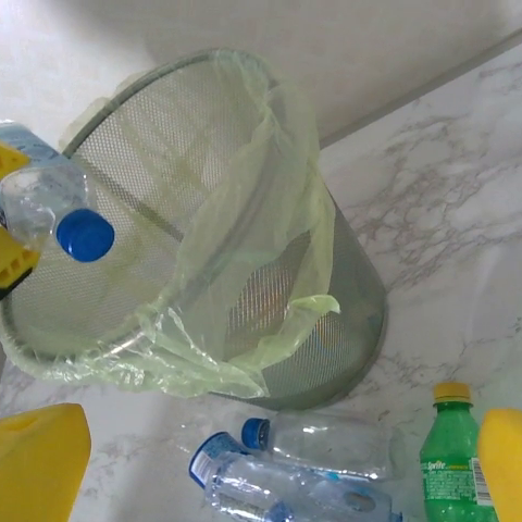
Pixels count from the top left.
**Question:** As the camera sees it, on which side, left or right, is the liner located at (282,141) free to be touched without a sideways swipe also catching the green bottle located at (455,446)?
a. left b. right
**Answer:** a

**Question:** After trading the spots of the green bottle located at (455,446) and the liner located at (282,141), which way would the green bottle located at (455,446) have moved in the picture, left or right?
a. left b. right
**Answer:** a

